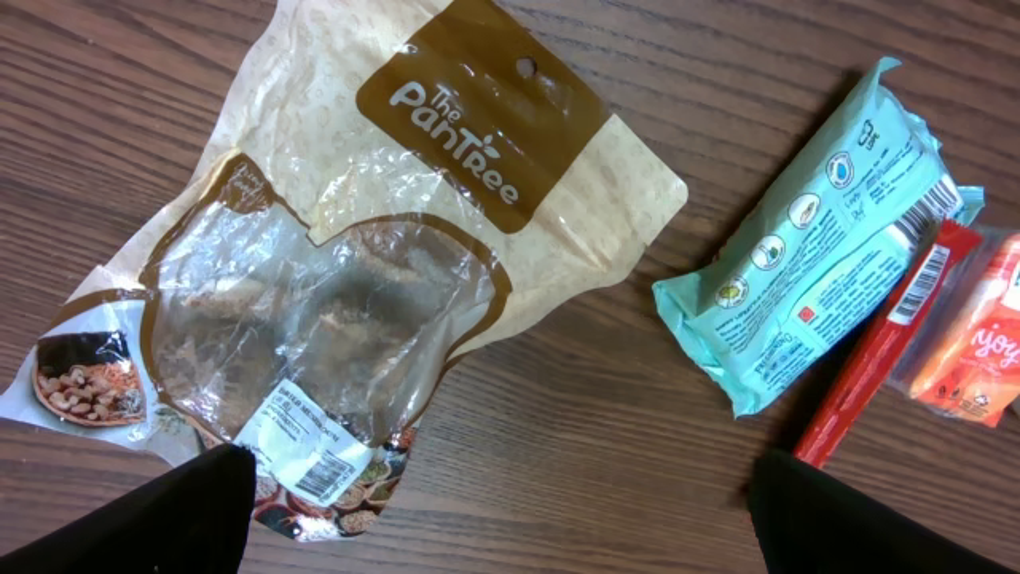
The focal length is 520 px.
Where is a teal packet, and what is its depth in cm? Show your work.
Pixel: (813, 262)
Opposite edges: (691, 356), (930, 136)
Size in the image = √((930 - 691)² + (356 - 136)²) = 325 px
Physical size ≈ 12.2 cm
Depth = focal length · physical size / size in the image = 520 · 12.2 / 325 = 19.5 cm
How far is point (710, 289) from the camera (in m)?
0.190
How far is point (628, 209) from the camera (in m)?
0.198
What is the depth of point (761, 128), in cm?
20.2
